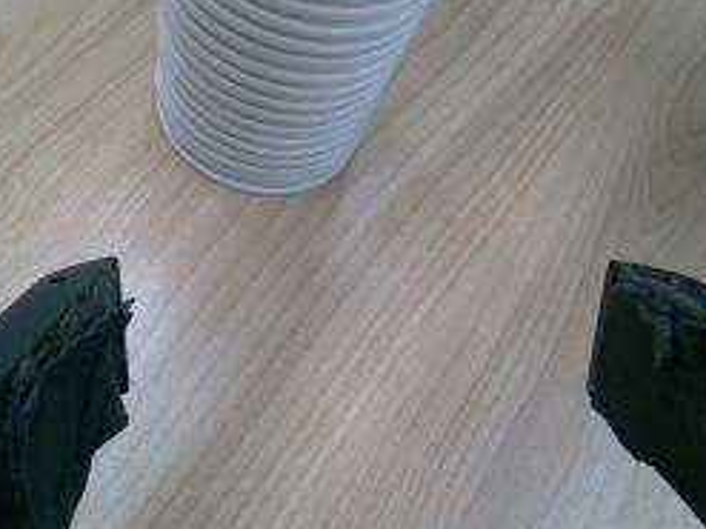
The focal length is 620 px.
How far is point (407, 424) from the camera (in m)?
0.184
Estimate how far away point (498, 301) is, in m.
0.210
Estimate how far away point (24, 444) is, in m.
0.072
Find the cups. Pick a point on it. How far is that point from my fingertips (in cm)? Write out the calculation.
Where the fingertips would meet: at (350, 327), depth ≈ 11.4 cm
Cups: at (287, 72), depth ≈ 15.7 cm
Ahead = object depth − fingertip depth = 15.7 − 11.4 = 4.3 cm
Right of the fingertips ≈ -1.2 cm
Down from the fingertips ≈ -6.2 cm
Distance = √(ahead² + right² + down²) = √(4.3² + (-1.2)² + (-6.2)²) = 7.6 cm
